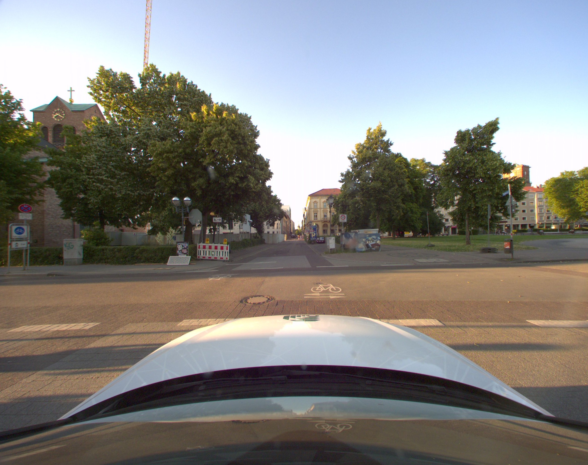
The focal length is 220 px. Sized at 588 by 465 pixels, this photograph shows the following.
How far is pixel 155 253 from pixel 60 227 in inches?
1943

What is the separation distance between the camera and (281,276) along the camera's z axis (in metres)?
7.62

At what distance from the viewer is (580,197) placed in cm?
6498

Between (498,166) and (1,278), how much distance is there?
27394 millimetres

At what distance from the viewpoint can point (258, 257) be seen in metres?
16.8

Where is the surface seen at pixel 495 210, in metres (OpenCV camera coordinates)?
(15.11, -1.53, 16.83)

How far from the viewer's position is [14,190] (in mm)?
26517

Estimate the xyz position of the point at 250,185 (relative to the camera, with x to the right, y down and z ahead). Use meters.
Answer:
(-3.26, -3.07, 14.96)

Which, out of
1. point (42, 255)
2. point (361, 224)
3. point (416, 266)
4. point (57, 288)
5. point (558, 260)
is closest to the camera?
point (57, 288)

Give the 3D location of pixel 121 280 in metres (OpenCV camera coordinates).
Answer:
(-6.52, 1.78, 8.11)

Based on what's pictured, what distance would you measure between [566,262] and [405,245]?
11460mm

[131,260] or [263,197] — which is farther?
[263,197]

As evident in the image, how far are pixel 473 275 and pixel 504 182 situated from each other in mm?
12281

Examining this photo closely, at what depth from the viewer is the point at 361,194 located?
1072 inches

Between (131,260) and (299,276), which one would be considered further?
(131,260)

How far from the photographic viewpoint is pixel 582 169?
71.8 m

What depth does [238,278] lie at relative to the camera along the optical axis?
7655 mm

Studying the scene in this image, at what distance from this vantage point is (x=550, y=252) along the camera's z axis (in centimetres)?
1298

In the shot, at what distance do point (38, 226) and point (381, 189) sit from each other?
60.0m

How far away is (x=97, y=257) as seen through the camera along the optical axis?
41.3 ft

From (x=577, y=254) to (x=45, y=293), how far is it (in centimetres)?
2291

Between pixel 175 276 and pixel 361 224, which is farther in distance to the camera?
pixel 361 224

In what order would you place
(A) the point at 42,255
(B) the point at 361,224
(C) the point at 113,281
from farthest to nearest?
1. (B) the point at 361,224
2. (A) the point at 42,255
3. (C) the point at 113,281
